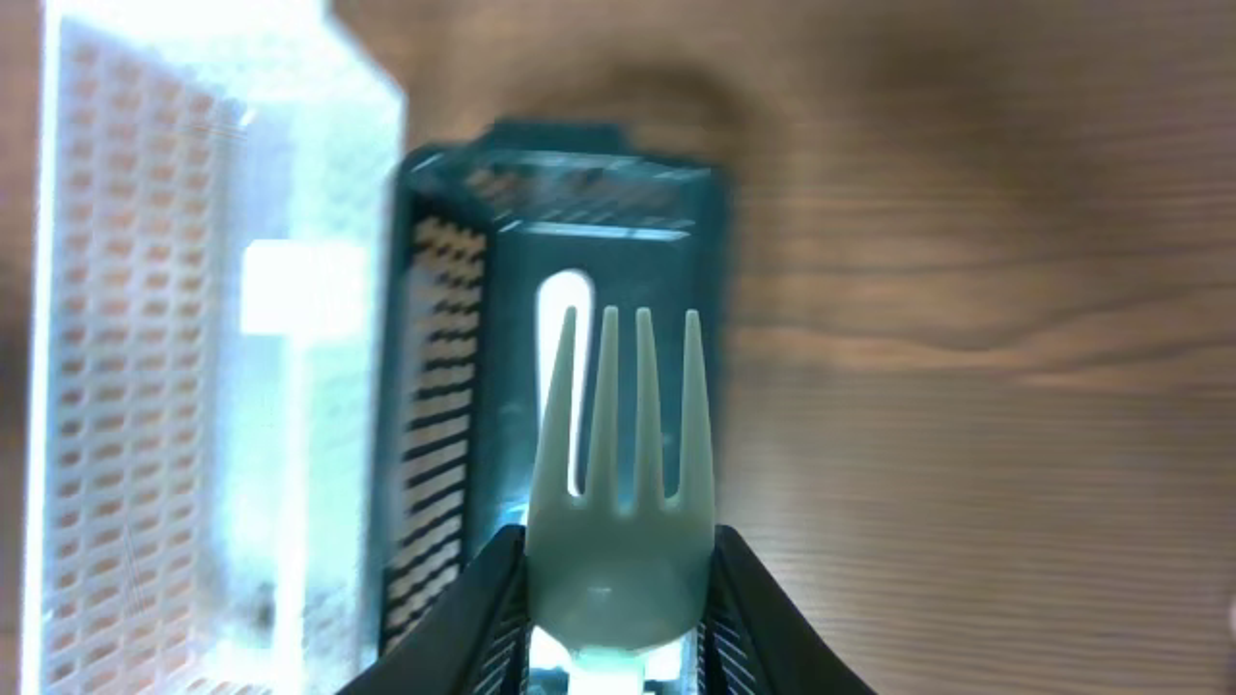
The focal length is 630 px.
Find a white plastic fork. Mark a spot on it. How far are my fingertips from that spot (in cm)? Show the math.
Where the fingertips would meet: pixel (610, 575), depth ~ 9.5 cm
White plastic fork: pixel (615, 558), depth ~ 8.3 cm
Forward = object depth - fingertip depth = 8.3 - 9.5 = -1.2 cm
Right of the fingertips ~ 0.1 cm
Down from the fingertips ~ -0.6 cm
Straight-line distance = sqrt(forward**2 + right**2 + down**2) = sqrt((-1.2)**2 + 0.1**2 + (-0.6)**2) = 1.3 cm
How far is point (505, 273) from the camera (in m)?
0.314
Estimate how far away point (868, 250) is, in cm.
29.2
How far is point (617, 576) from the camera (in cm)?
8.3
